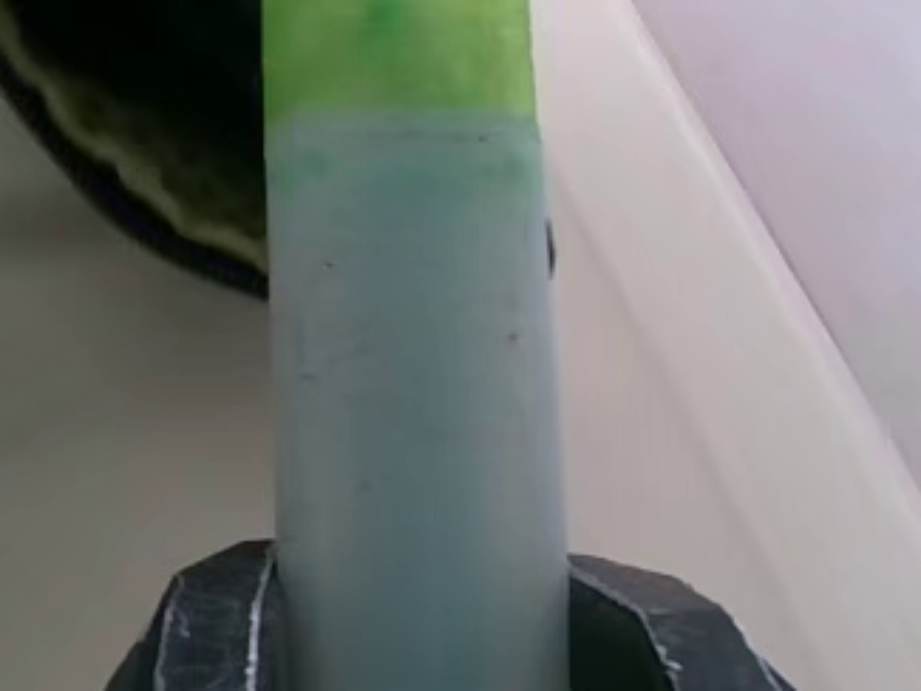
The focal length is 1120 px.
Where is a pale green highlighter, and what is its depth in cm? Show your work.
Location: (415, 363)
Edge pixels: (278, 424), (555, 410)
Span in pixels = sqrt((555 - 278)**2 + (424 - 410)**2) = 277 px
Actual span ~ 2.2 cm
Depth = focal length * actual span / span in pixels = 1120 * 2.2 / 277 = 8.9 cm
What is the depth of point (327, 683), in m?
0.084
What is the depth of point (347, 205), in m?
0.088
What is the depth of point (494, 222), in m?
0.088
